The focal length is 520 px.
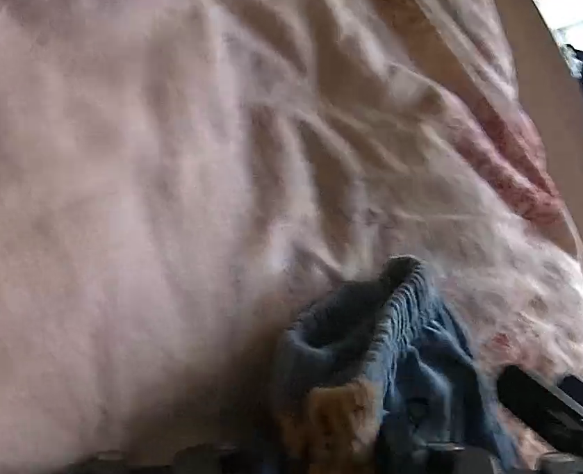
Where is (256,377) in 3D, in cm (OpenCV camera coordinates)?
(-1.0, 4.1, 14.7)

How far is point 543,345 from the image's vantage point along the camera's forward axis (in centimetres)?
28.3

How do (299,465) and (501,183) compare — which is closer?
(299,465)

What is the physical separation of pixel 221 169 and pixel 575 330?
292mm

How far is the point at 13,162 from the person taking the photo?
0.355 ft

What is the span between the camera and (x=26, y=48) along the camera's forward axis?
119 millimetres

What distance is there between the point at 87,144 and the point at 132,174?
0.015 meters

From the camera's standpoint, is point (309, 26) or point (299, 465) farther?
point (309, 26)

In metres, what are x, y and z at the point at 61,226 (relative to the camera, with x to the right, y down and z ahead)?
(-0.054, -0.003, 0.113)

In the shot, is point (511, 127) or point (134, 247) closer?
point (134, 247)

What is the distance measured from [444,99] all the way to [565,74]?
1.337 m

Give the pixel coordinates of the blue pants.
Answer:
(400, 368)

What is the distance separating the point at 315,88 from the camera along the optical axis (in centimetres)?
21.4

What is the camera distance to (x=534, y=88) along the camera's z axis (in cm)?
138.2

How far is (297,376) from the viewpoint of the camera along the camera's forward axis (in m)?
0.124

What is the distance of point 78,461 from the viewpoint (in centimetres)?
9.6

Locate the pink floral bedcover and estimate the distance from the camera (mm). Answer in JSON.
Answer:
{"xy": [51, 167], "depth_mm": 116}

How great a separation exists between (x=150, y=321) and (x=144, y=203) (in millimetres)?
32

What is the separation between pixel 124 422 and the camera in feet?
0.356
